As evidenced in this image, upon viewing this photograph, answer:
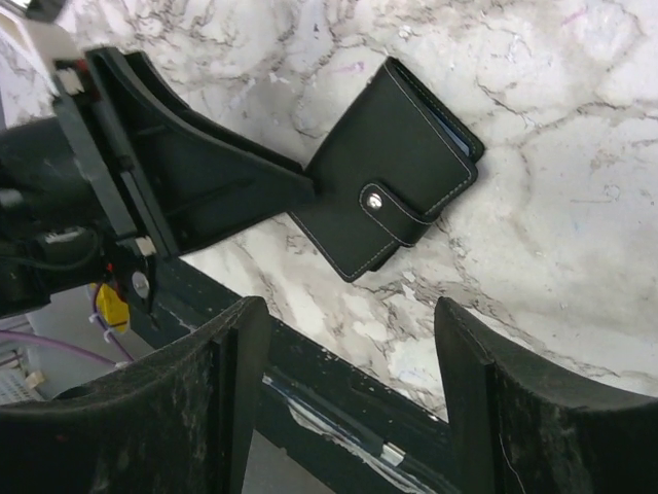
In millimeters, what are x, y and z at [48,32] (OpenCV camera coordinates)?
(-127, -98, 213)

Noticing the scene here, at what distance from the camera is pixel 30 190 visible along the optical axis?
225mm

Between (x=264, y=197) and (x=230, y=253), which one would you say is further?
(x=230, y=253)

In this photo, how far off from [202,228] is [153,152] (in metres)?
0.044

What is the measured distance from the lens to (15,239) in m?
0.238

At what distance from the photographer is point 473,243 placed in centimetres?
23.5

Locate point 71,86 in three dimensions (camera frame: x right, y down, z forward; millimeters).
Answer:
(-112, -70, 203)

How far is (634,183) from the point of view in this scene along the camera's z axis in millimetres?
180

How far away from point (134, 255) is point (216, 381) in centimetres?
40.3

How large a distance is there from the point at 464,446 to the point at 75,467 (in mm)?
79

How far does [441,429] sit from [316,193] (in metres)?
0.169

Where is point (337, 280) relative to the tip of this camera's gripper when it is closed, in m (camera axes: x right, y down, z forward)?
(-0.001, 0.003, 0.156)

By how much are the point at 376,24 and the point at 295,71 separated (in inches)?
2.57

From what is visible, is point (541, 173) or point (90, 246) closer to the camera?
point (541, 173)

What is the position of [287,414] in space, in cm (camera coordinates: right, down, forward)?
(-3.4, 13.9, 37.5)

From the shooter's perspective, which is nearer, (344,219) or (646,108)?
(646,108)

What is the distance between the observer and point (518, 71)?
0.200 metres

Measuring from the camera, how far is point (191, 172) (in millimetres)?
228

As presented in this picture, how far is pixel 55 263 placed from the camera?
45.5 cm

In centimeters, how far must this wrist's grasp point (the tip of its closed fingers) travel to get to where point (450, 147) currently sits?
11.3

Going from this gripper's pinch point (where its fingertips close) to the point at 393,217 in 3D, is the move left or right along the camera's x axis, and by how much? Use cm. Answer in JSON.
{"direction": "right", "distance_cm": 2.8}

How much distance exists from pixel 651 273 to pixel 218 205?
0.687 feet

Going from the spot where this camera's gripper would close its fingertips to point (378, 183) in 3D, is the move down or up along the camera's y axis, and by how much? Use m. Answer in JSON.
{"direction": "up", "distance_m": 0.054}

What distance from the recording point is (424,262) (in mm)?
258

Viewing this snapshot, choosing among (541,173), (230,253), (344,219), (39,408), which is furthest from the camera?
(230,253)

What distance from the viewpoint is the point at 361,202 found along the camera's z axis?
25.1 centimetres

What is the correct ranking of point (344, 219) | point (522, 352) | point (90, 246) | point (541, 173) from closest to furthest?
point (522, 352) → point (541, 173) → point (344, 219) → point (90, 246)
